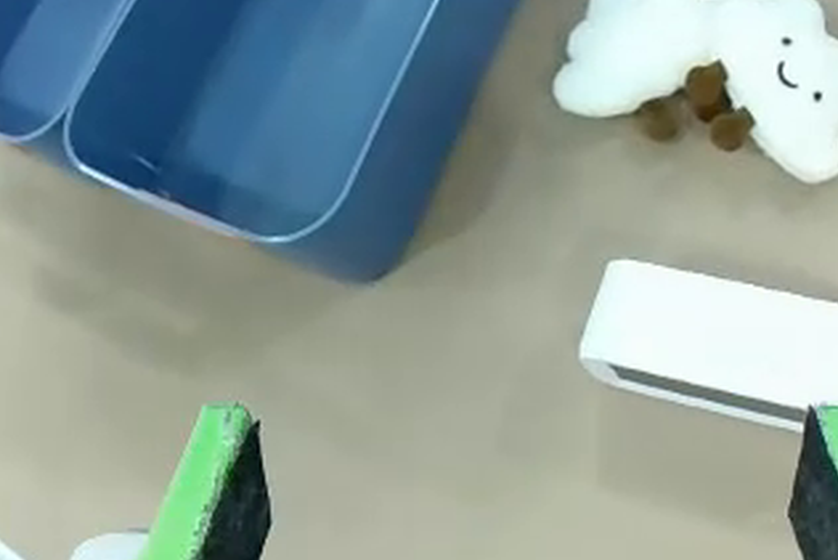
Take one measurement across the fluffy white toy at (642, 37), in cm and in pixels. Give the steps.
True size ≈ 9.3 cm
Endpoints: (554, 78), (708, 7)
Apparent size = √((708 − 554)² + (78 − 7)²) = 170 px
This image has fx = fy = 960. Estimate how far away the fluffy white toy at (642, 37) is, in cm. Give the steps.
Distance from the camera = focal length × true size / apparent size = 960 × 9.3 / 170 = 52.5 cm
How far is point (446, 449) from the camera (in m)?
0.486
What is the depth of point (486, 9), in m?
0.536
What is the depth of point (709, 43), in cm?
50.0
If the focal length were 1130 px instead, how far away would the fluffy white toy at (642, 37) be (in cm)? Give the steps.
Distance from the camera = focal length × true size / apparent size = 1130 × 9.3 / 170 = 61.8 cm
